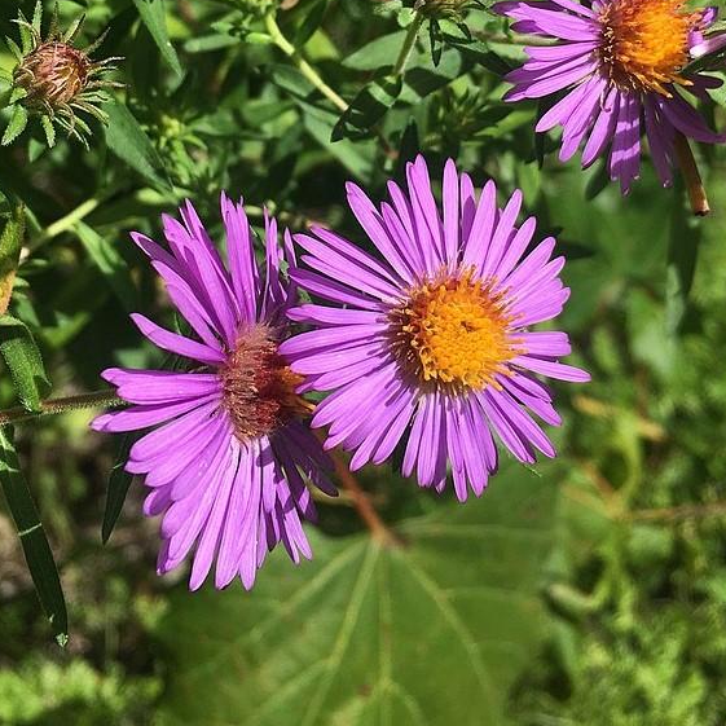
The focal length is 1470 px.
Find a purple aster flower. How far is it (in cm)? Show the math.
Position in the image: (220, 407)
Endpoints: (224, 197), (228, 581)
Size in the image = √((228 − 224)² + (581 − 197)²) = 384 px
True size ≈ 4.3 cm
Distance from the camera = focal length × true size / size in the image = 1470 × 4.3 / 384 = 16.5 cm
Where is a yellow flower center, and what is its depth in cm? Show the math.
Position in the image: (453, 331)
Endpoints: (390, 317), (515, 346)
Size in the image = √((515 − 390)² + (346 − 317)²) = 128 px
True size ≈ 1.5 cm
Distance from the camera = focal length × true size / size in the image = 1470 × 1.5 / 128 = 17.2 cm
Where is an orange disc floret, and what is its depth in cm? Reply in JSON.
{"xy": [647, 39], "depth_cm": 17.7}
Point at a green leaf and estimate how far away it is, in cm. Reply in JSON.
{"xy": [30, 529], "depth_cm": 17.0}
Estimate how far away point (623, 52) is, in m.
0.178
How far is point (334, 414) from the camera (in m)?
0.163
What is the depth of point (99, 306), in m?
0.224
